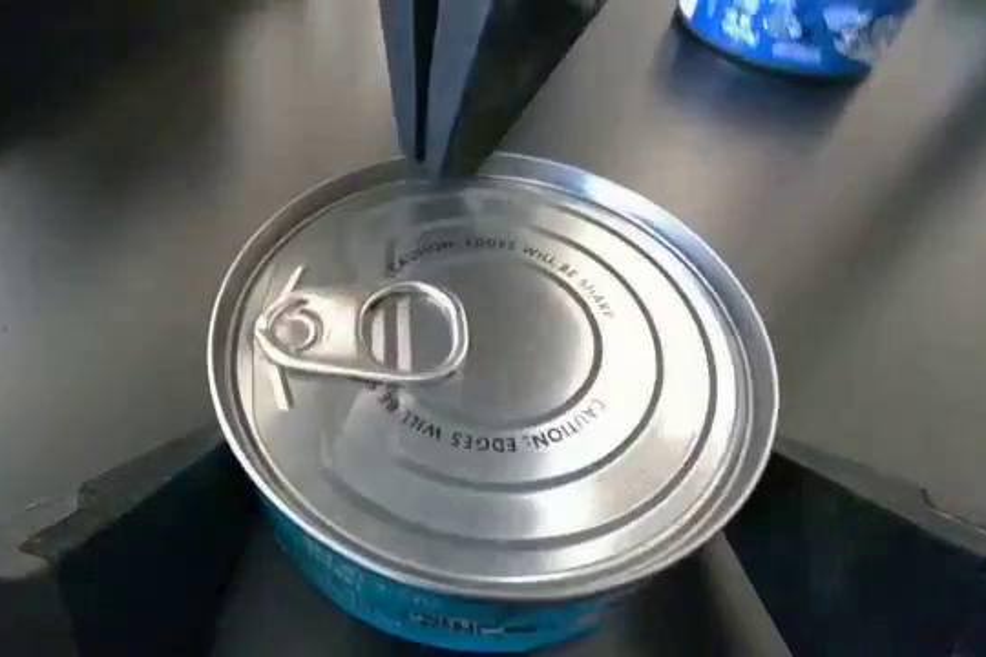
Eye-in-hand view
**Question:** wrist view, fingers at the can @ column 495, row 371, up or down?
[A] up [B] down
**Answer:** [A] up

